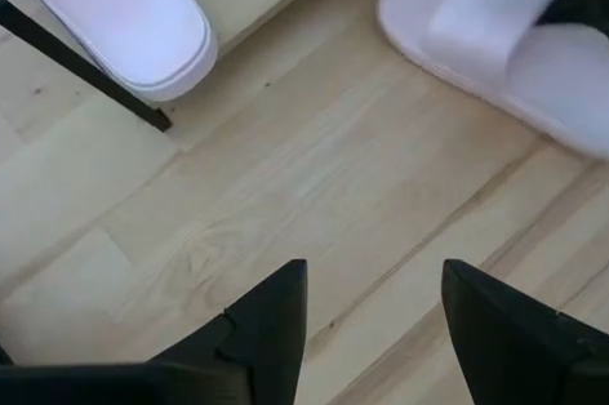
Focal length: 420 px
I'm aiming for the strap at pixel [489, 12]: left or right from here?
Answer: right
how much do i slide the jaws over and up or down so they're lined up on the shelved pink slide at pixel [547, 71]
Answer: right by 7 in, up by 2 in
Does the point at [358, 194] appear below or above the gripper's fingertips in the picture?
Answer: above
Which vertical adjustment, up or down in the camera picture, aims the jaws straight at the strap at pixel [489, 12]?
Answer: up
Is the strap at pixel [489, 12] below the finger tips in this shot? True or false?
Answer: false
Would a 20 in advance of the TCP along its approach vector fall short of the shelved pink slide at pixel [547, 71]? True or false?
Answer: false
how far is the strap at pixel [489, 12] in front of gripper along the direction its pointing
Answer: 10 in
